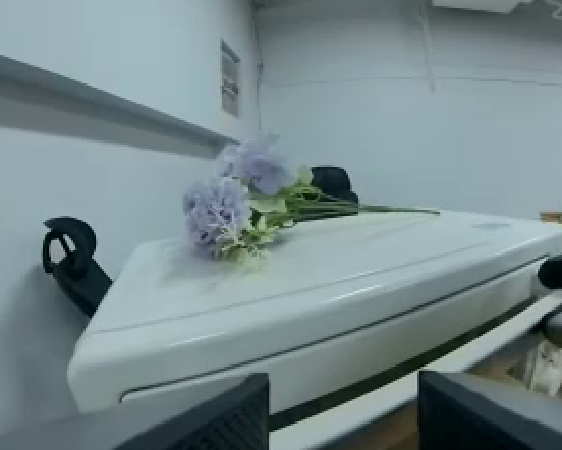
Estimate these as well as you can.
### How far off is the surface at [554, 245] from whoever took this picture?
About 21.3 cm.

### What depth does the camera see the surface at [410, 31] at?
Estimated at 264.4 cm.

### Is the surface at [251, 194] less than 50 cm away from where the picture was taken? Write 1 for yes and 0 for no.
1

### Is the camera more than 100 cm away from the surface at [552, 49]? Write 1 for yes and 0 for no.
1

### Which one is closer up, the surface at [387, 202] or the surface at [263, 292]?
the surface at [263, 292]

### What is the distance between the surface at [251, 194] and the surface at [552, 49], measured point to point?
Around 407.9 cm, point to point.

